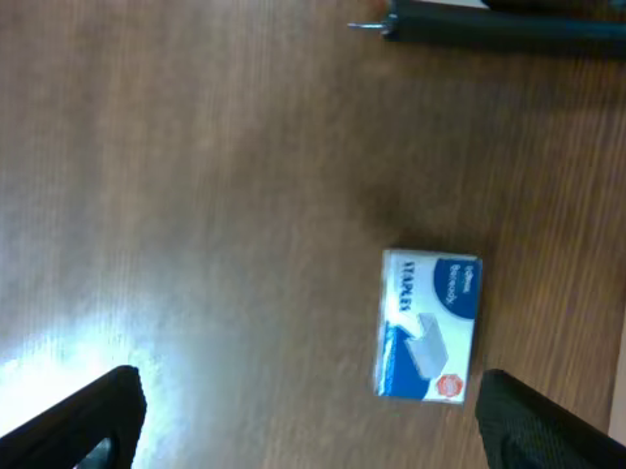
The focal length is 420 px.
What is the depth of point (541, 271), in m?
0.155
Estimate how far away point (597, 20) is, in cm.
14.4
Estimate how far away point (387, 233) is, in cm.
15.7
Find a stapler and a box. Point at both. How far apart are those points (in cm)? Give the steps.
Stapler: at (537, 26), depth ≈ 13.4 cm
Box: at (429, 279), depth ≈ 14.3 cm
Difference in the image plane ≈ 8.8 cm
Depth difference = 14.3 − 13.4 = 0.9 cm
Straight-line distance = √(difference in the image plane² + depth difference²) = √(8.8² + 0.9²) = 8.8 cm
